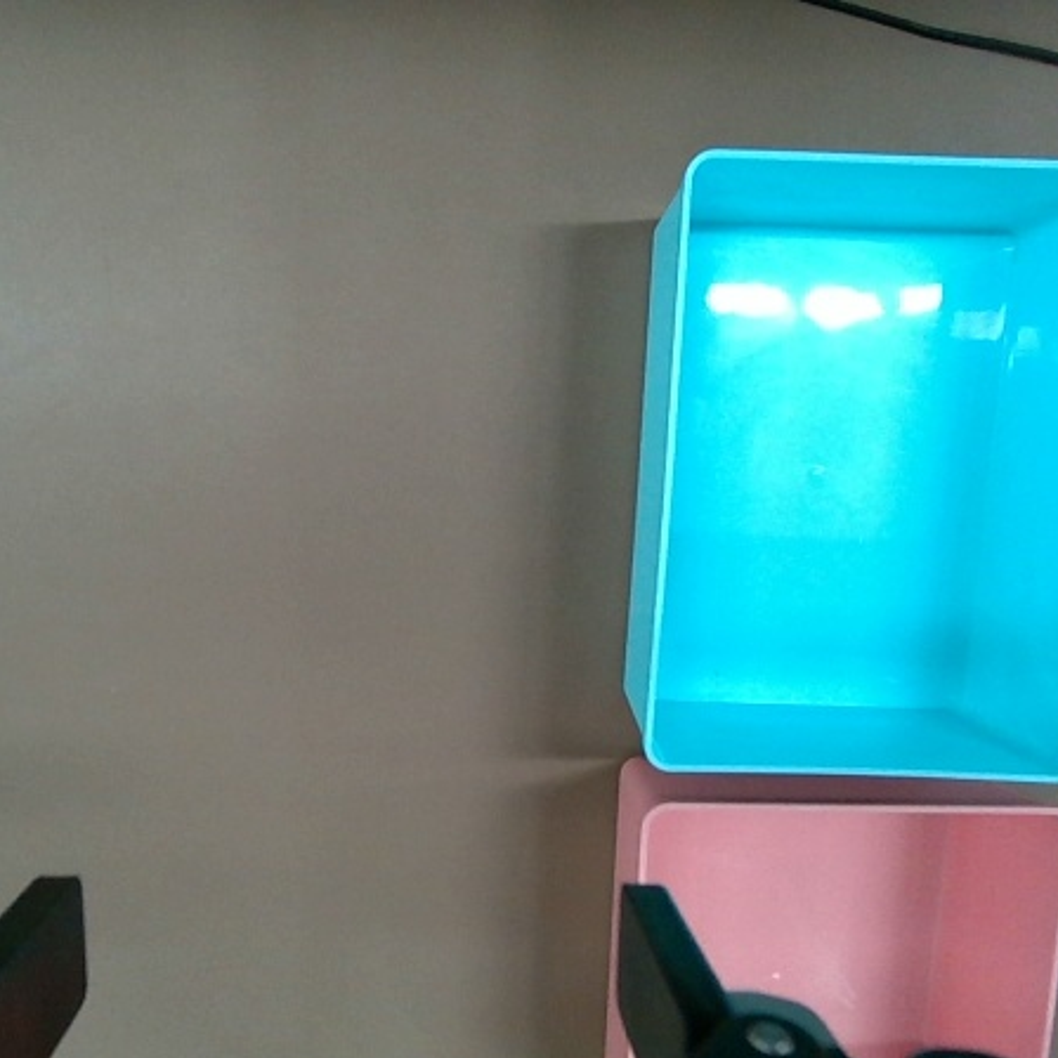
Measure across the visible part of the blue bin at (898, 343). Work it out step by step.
Real span ~ 32.4 cm
Edges: (873, 772), (913, 160)
Span in pixels = sqrt((913 - 873)**2 + (772 - 160)**2) = 613 px
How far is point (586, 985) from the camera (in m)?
0.614
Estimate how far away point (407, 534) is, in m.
0.574
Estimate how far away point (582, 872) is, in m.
0.603
